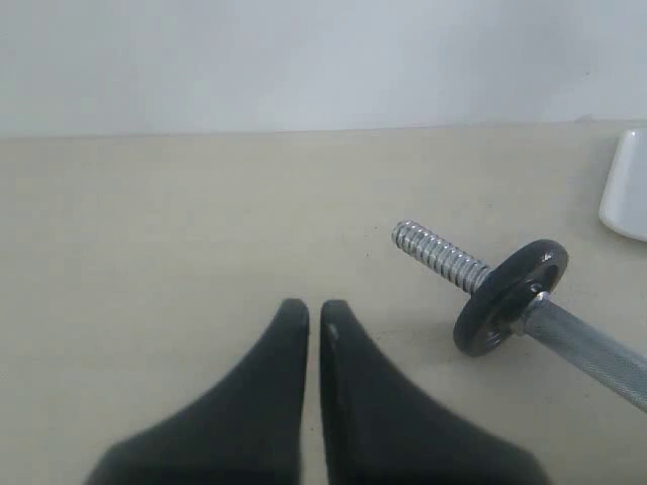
Say which is nearer to the lens: the dumbbell bar at <581, 337> or the tray at <629, 188>.
The dumbbell bar
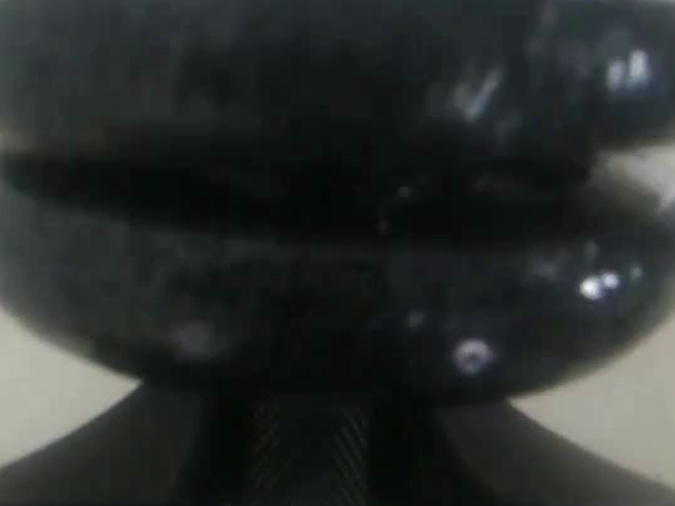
Say which is nearer to the lens: the spot at <234, 409> or the spot at <656, 390>.
The spot at <234, 409>
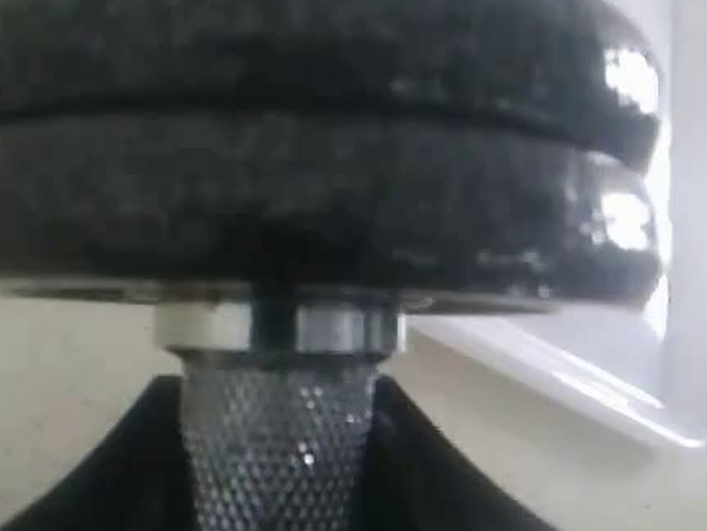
Say which is nearer to the lens: the knurled bar at <274, 471> or the spot at <678, 191>.
The knurled bar at <274, 471>
